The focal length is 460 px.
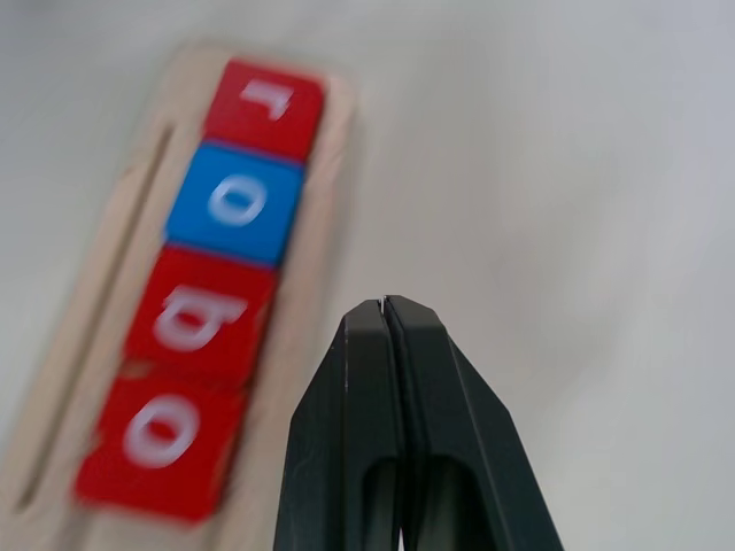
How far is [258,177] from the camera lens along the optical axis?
13.0 centimetres

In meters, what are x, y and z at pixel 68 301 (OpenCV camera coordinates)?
(-0.080, 0.007, 0.124)

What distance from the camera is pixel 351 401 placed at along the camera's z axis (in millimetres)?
64

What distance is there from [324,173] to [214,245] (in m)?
0.041

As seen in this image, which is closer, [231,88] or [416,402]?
[416,402]

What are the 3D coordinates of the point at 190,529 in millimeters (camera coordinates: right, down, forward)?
(-39, 58, 102)

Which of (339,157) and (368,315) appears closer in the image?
(368,315)

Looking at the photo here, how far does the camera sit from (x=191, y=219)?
0.125 meters

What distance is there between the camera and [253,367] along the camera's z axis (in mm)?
116

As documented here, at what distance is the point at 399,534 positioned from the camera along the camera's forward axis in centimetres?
6.2

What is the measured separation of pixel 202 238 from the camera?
123 millimetres

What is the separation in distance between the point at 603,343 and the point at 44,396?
159mm

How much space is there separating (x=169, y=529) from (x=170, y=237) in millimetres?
72

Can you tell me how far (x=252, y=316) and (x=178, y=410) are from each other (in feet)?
0.093

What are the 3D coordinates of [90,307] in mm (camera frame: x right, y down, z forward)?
(-70, 8, 116)

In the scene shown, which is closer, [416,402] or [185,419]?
[416,402]

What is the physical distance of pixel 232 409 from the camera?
0.110 meters

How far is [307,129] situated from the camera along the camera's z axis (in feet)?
0.453

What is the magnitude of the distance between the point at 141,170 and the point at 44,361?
2.27 inches

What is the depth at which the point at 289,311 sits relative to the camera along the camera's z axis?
0.123m

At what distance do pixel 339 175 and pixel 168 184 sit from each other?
5.1cm
